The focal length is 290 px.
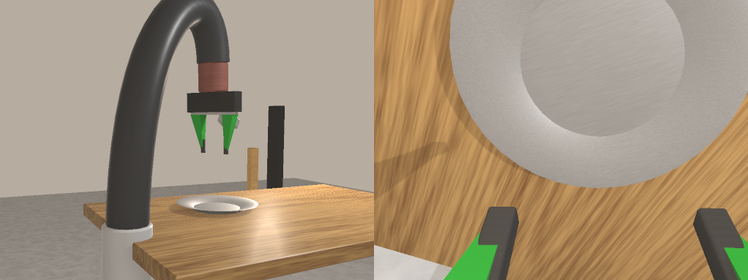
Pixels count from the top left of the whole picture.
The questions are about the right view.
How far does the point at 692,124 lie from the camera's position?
203 millimetres

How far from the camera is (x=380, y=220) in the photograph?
292mm

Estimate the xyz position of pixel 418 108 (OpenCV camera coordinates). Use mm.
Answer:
(-106, -24, 224)

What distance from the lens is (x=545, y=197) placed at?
264 mm

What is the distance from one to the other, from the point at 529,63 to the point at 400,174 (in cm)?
15.6

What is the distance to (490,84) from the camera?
198 mm

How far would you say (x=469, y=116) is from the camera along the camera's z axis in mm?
225

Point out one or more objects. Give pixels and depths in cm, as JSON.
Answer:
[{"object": "plate", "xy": [605, 44], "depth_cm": 18.6}]

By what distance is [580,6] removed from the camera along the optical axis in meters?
0.17

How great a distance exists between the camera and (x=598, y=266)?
0.31m

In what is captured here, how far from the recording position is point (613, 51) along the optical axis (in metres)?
0.19

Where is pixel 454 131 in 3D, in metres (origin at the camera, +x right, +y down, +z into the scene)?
(-0.082, -0.007, 0.233)
